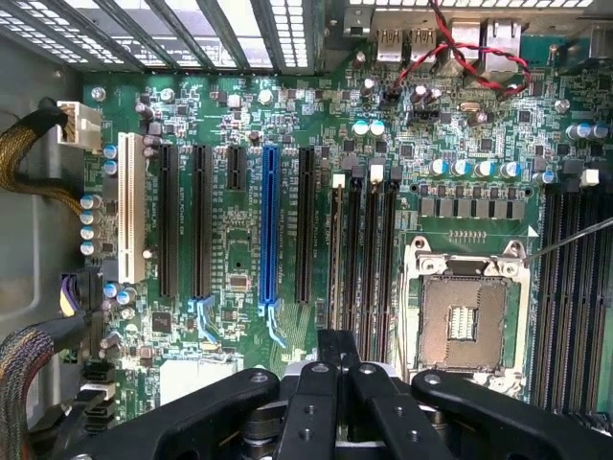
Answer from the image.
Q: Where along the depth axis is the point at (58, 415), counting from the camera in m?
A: 0.235 m
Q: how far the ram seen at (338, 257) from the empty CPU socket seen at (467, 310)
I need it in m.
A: 0.084 m
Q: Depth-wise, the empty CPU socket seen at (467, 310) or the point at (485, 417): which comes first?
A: The point at (485, 417)
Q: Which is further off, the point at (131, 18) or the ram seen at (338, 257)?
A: The ram seen at (338, 257)
